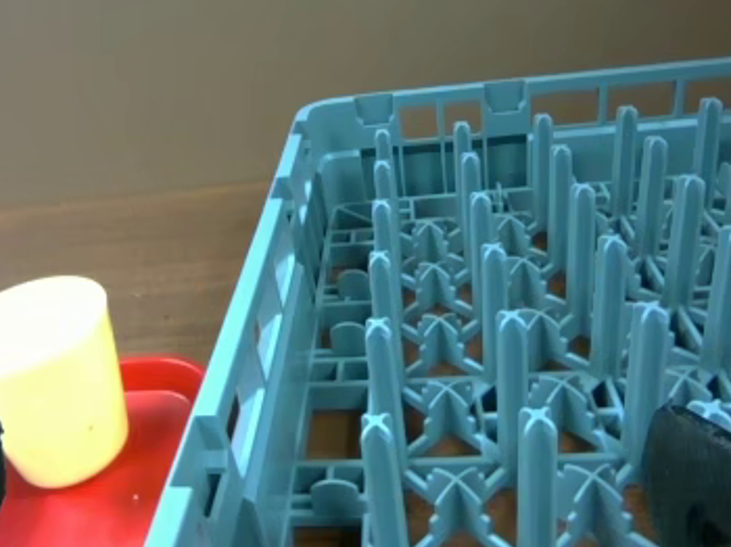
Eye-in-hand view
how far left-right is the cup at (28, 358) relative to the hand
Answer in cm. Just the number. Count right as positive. -13.2
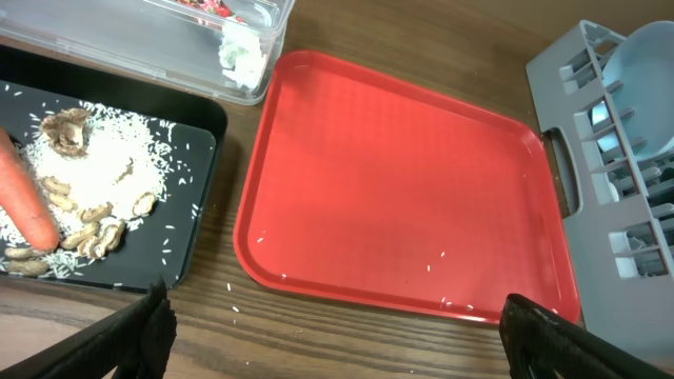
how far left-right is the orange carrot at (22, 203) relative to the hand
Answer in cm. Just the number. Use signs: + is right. -23.8
